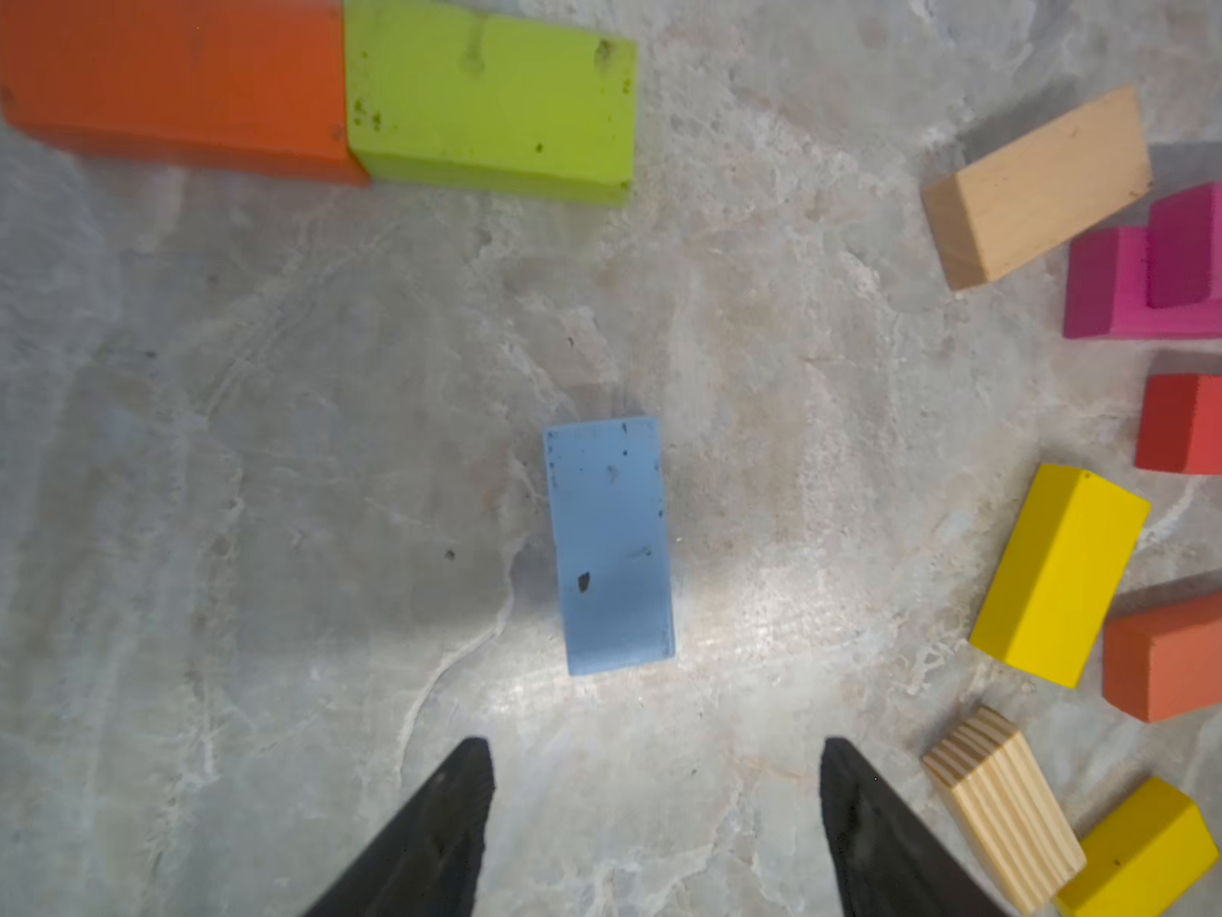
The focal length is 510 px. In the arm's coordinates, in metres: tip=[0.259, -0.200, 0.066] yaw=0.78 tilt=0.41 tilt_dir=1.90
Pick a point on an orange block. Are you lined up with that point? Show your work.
Orange block: at (174, 78)
Going straight down, the gripper lands at: (630, 660)
Gap right in the picture ≈ -0.090 m
Gap up in the picture ≈ 0.123 m
Picture right, in the arm's axes = (cos(yaw), sin(yaw)) = (cos(0.78), sin(0.78)) = (0.711, 0.703)
Picture up, in the arm's axes = (-sin(yaw), cos(yaw)) = (-0.703, 0.711)
Move = gap right * picture right + gap up * picture up = -0.090 * (0.711, 0.703) + 0.123 * (-0.703, 0.711) = (-0.150, 0.024) m
Target = tip + move = (0.259, -0.200) + (-0.150, 0.024) = (0.109, -0.176) m
Length of the move = sqrt((-0.150)^2 + 0.024^2) = 0.152 m
Lined up (within 0.02 m)? 0.152 >= 0.02, so no
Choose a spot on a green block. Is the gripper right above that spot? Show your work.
Green block: at (491, 105)
Going straight down, the gripper lands at: (630, 660)
Gap right in the picture ≈ -0.030 m
Gap up in the picture ≈ 0.122 m
Picture right, in the arm's axes = (cos(yaw), sin(yaw)) = (cos(0.78), sin(0.78)) = (0.711, 0.703)
Picture up, in the arm's axes = (-sin(yaw), cos(yaw)) = (-0.703, 0.711)
Move = gap right * picture right + gap up * picture up = -0.030 * (0.711, 0.703) + 0.122 * (-0.703, 0.711) = (-0.107, 0.066) m
Target = tip + move = (0.259, -0.200) + (-0.107, 0.066) = (0.152, -0.134) m
Length of the move = sqrt((-0.107)^2 + 0.066^2) = 0.126 m
Lined up (within 0.02 m)? 0.126 >= 0.02, so no
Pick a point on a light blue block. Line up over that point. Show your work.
Light blue block: at (609, 548)
Going straight down, the gripper lands at: (630, 660)
Gap right in the picture ≈ -0.005 m
Gap up in the picture ≈ 0.028 m
Picture right, in the arm's axes = (cos(yaw), sin(yaw)) = (cos(0.78), sin(0.78)) = (0.711, 0.703)
Picture up, in the arm's axes = (-sin(yaw), cos(yaw)) = (-0.703, 0.711)
Move = gap right * picture right + gap up * picture up = -0.005 * (0.711, 0.703) + 0.028 * (-0.703, 0.711) = (-0.023, 0.016) m
Target = tip + move = (0.259, -0.200) + (-0.023, 0.016) = (0.236, -0.184) m
Length of the move = sqrt((-0.023)^2 + 0.016^2) = 0.028 m
Lined up to begin with (within 0.02 m)? 0.028 >= 0.02, so no
